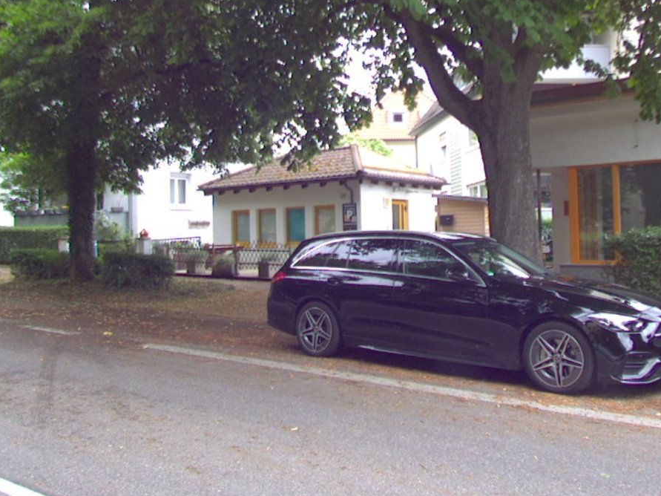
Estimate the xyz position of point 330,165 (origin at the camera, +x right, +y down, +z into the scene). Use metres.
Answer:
(-0.01, -2.44, 22.37)

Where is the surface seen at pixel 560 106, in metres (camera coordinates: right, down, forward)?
(4.53, -2.72, 14.54)

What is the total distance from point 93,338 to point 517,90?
261 inches

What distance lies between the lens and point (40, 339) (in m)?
9.95

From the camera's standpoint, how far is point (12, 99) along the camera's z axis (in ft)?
39.2

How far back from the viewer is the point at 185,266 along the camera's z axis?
844 inches

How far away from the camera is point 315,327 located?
28.0 feet

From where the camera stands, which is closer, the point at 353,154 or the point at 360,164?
the point at 360,164

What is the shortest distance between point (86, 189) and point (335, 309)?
33.7 feet

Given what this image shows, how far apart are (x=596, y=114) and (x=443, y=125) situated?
20909 mm

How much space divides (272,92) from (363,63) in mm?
2443

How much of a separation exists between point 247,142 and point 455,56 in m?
6.50

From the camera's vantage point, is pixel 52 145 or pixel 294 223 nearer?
pixel 52 145

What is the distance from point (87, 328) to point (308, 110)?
7505mm

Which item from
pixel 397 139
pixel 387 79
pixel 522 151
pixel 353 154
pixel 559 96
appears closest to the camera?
pixel 522 151

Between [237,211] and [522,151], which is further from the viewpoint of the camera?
[237,211]

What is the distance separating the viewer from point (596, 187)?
16.2 meters

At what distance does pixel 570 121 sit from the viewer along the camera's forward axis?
14.8 meters

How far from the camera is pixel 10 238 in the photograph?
1051 inches

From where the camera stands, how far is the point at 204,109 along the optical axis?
52.2 ft

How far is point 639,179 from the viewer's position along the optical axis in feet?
61.4

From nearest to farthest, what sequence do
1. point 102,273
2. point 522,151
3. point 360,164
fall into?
point 522,151
point 102,273
point 360,164

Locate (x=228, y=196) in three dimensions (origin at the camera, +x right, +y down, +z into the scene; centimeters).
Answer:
(-337, -167, 2423)
